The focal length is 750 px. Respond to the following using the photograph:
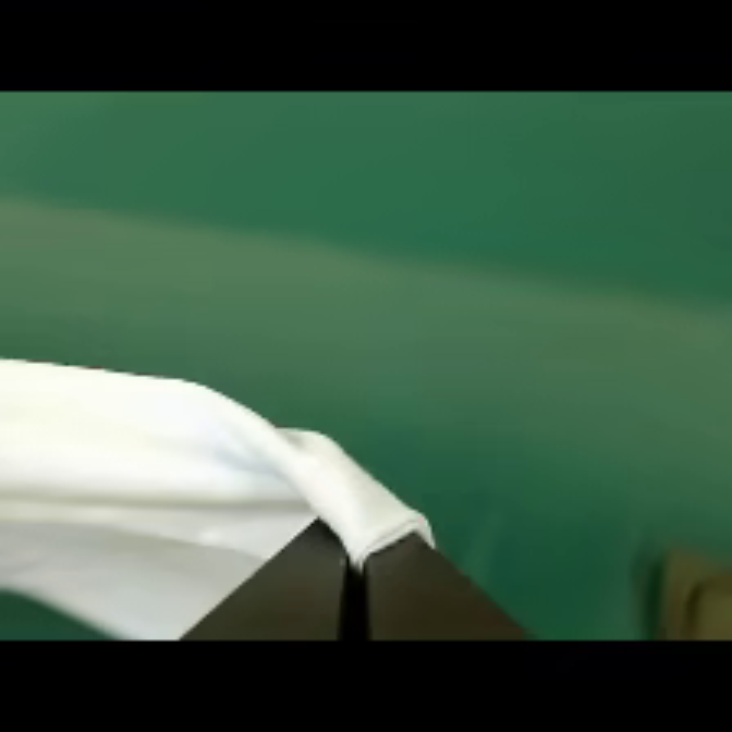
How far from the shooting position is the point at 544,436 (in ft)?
2.117

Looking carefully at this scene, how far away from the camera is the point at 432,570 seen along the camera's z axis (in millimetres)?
132

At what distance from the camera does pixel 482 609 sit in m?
0.114

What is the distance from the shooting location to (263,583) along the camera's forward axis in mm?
121

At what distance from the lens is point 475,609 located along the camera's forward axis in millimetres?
114

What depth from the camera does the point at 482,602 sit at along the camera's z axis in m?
0.117
